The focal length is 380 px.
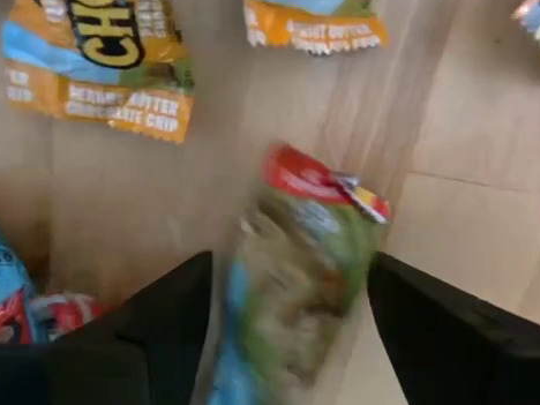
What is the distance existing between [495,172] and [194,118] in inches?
3.06

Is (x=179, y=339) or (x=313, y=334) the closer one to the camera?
(x=179, y=339)

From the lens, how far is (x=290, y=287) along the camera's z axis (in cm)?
9.6

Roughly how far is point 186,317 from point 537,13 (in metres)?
0.10

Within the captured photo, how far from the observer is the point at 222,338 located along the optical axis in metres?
0.11

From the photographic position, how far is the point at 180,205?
3.77 inches

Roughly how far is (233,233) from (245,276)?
12 mm

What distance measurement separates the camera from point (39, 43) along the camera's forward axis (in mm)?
70

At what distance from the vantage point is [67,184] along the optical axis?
9.2 centimetres

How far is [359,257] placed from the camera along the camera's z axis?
97 mm

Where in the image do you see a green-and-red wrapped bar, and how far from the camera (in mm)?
(306,253), 94 mm

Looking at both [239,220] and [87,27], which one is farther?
[239,220]

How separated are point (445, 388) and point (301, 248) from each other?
41 mm

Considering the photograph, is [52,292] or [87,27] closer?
[87,27]

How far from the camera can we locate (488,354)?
2.30 inches

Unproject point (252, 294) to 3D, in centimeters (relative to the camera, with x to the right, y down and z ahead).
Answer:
(-0.5, 2.4, 9.7)

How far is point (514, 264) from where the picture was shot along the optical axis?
10.7 cm

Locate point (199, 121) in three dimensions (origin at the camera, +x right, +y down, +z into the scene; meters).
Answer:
(-0.017, -0.020, 0.090)
